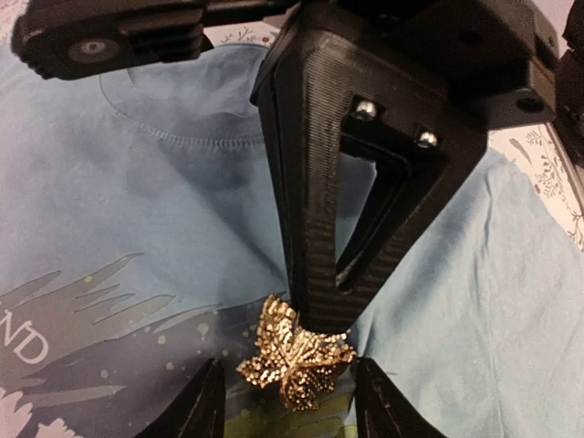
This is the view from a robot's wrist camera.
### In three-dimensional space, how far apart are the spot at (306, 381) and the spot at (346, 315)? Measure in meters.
0.026 meters

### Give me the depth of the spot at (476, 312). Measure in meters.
0.122 meters

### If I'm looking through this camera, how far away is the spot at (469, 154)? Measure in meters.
0.084 meters

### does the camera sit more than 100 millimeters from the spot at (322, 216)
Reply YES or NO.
NO

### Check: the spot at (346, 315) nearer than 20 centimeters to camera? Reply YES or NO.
YES

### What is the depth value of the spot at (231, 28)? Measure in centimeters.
21.1 centimeters

